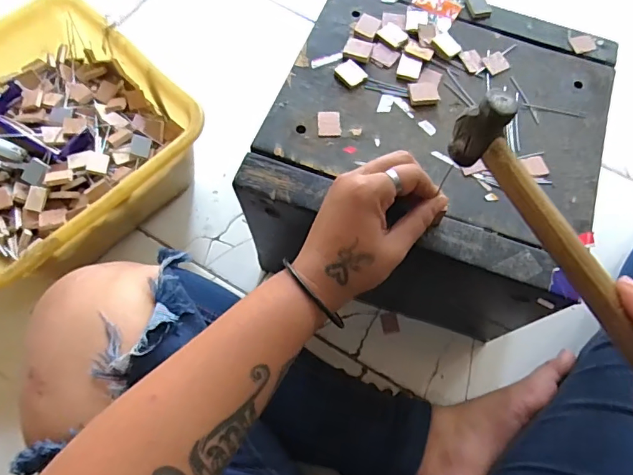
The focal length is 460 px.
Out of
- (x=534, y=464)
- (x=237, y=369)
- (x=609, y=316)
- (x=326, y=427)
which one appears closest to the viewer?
(x=609, y=316)

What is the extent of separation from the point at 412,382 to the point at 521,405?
4.62 inches

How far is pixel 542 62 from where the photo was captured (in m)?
0.409

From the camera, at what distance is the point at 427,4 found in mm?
435

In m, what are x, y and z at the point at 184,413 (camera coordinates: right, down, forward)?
(-0.072, 0.097, 0.258)

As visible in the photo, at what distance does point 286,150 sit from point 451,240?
0.149 m

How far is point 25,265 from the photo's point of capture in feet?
1.416

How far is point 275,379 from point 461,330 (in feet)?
0.999

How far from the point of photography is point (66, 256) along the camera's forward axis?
1.633 ft

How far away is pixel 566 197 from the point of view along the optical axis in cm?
35.7

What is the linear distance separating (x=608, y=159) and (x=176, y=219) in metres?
0.606

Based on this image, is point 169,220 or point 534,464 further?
point 169,220

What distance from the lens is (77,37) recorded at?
584 millimetres

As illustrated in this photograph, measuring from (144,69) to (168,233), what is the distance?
194mm

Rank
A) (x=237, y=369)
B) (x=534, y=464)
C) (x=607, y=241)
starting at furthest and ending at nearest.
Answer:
(x=607, y=241) > (x=534, y=464) > (x=237, y=369)

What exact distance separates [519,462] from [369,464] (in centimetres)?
13.2

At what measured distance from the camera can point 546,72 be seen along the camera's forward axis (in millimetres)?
405

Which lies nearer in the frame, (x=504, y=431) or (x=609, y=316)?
(x=609, y=316)

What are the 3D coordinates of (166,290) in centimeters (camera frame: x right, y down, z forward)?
(-12.4, 4.4, 39.0)

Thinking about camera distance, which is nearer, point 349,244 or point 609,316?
point 609,316

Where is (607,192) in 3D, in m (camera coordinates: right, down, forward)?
(0.397, -0.061, 0.593)

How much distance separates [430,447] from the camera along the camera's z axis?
42.6 centimetres

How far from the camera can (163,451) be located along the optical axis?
0.249 meters
